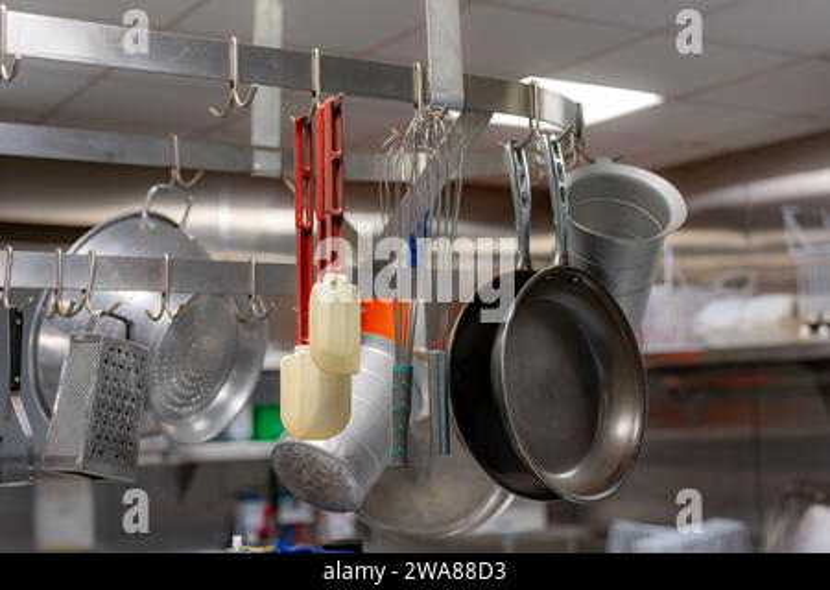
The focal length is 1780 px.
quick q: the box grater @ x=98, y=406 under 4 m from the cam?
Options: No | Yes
Yes
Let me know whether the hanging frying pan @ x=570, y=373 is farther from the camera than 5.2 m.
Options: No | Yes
No
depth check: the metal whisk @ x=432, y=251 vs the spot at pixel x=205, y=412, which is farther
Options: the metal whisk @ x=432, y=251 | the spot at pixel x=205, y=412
the spot at pixel x=205, y=412
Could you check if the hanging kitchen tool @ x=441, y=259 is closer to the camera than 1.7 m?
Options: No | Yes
No
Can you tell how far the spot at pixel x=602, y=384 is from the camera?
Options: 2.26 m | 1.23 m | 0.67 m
2.26 m
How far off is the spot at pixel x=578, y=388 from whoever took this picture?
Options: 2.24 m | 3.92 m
2.24 m
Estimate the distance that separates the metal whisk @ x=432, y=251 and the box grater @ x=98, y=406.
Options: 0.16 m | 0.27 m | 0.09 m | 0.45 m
0.45 m
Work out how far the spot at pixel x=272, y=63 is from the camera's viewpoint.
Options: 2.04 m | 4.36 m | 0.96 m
2.04 m
